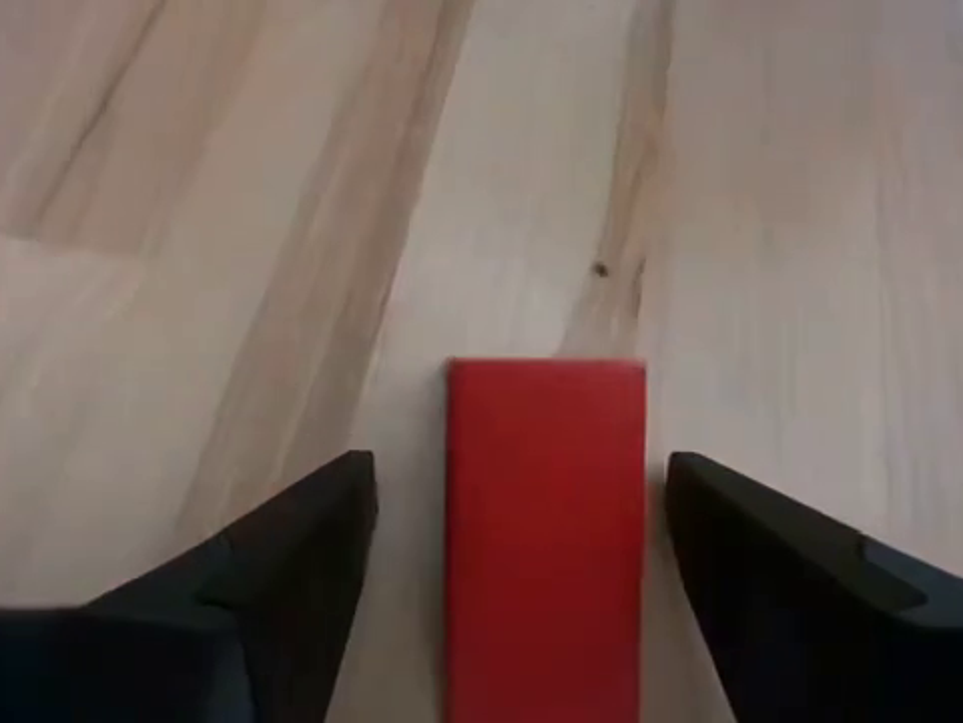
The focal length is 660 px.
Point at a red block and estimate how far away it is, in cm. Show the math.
Location: (546, 418)
Opposite edges: (448, 540), (643, 542)
Size in pixels = sqrt((643 - 448)**2 + (542 - 540)**2) = 195 px
Real size ~ 2.8 cm
Depth = focal length * real size / size in pixels = 660 * 2.8 / 195 = 9.5 cm
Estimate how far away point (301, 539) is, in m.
0.074
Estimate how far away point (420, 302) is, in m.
0.123
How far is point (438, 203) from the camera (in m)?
0.132
